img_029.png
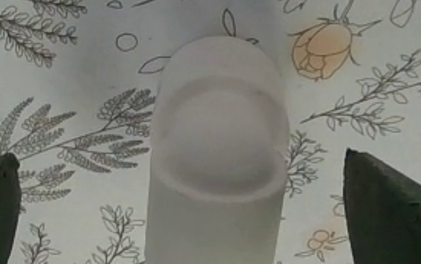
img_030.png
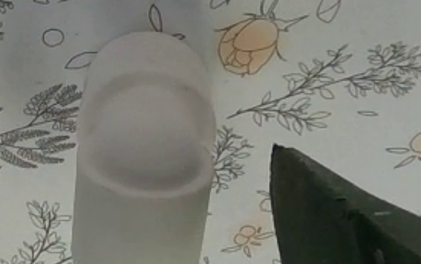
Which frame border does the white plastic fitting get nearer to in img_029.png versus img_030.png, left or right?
right

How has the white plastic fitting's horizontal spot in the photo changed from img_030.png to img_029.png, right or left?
right

